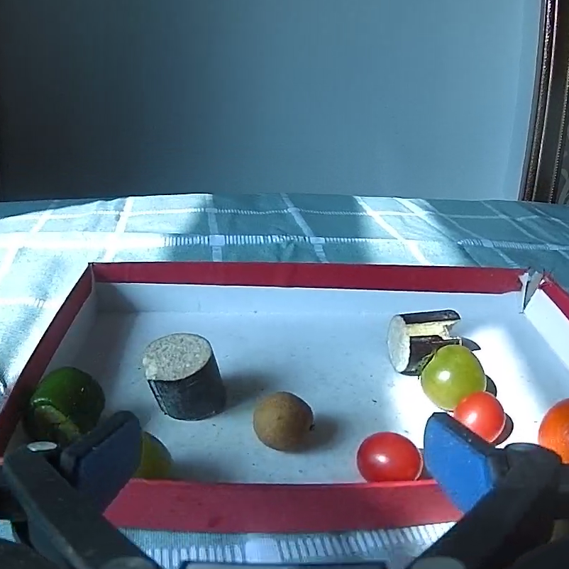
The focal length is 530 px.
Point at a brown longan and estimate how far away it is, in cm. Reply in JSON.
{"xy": [283, 420], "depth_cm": 22.6}
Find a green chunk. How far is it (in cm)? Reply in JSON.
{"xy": [66, 406], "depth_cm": 21.0}
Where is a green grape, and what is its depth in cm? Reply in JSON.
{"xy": [452, 374], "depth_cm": 25.4}
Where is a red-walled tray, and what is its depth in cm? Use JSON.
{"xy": [269, 504], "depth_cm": 17.9}
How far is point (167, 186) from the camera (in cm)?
115.7
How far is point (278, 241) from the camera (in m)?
0.471
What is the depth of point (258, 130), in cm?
109.3
